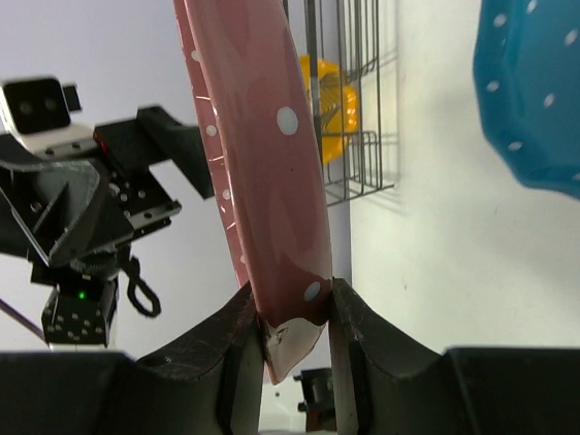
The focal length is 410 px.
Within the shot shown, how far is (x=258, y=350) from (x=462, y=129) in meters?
0.341

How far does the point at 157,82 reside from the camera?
2.539 feet

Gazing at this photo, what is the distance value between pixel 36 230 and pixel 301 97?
0.222 metres

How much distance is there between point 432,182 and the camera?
447mm

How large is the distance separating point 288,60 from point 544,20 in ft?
0.702

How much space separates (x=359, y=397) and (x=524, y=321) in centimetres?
30.4

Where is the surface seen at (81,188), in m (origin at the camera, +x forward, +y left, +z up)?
(0.229, 0.117, 0.016)

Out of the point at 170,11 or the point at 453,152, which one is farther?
the point at 170,11

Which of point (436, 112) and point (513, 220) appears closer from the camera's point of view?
point (513, 220)

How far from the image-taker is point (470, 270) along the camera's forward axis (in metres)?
0.383

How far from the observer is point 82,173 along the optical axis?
8.86 inches

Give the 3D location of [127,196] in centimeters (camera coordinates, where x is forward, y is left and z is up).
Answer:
(31.3, 12.4, 1.6)

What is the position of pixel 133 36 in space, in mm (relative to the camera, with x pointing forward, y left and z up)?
(755, 289, 334)

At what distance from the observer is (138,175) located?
1.078ft

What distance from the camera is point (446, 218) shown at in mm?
423

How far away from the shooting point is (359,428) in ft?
0.200

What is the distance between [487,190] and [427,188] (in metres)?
0.116

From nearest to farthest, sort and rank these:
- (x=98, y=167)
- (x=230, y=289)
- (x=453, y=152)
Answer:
(x=98, y=167) < (x=453, y=152) < (x=230, y=289)

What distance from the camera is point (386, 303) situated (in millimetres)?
637

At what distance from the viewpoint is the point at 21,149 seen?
0.265 meters

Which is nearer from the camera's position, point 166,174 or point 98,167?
point 98,167

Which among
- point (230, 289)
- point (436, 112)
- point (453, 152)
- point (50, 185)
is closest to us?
point (50, 185)

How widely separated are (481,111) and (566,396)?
276 mm
